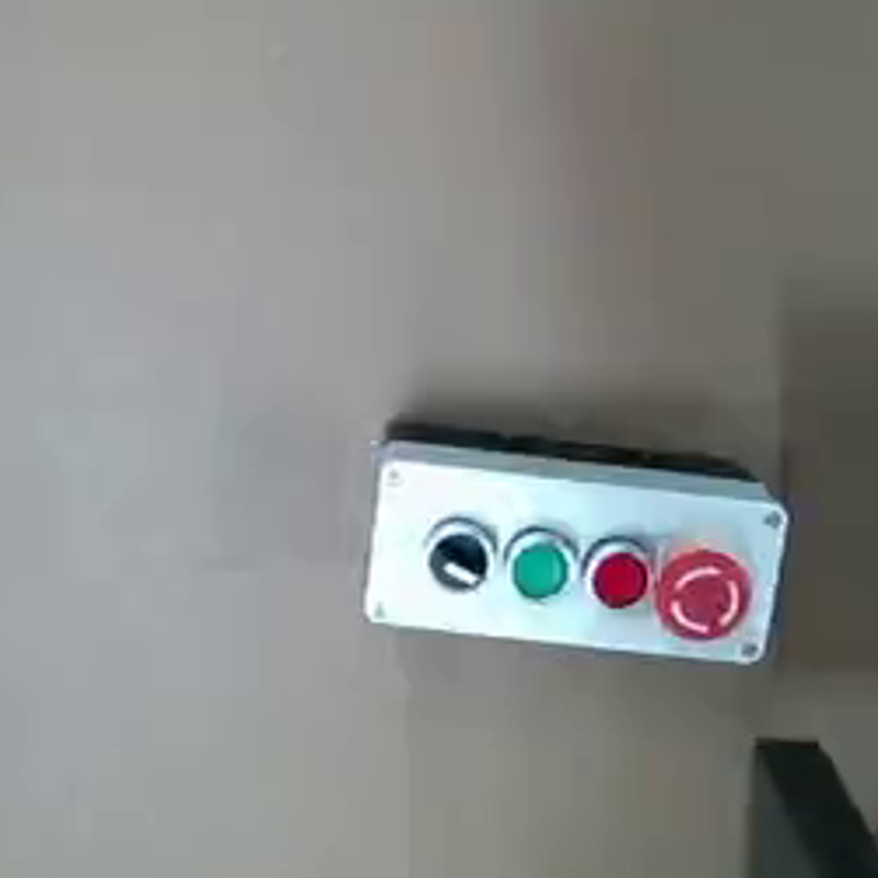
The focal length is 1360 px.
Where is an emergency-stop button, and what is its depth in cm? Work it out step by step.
Location: (701, 596)
Edge pixels: (655, 594), (750, 594)
Span in the image = 750 − 655 = 95 px
True span ≈ 3.9 cm
Distance = focal length × true span ÷ span in the image = 1360 × 3.9 ÷ 95 = 55.8 cm
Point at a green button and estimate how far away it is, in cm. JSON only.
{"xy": [540, 571], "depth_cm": 55.5}
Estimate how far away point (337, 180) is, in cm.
60.3
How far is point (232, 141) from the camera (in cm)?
59.9
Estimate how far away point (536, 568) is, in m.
0.56
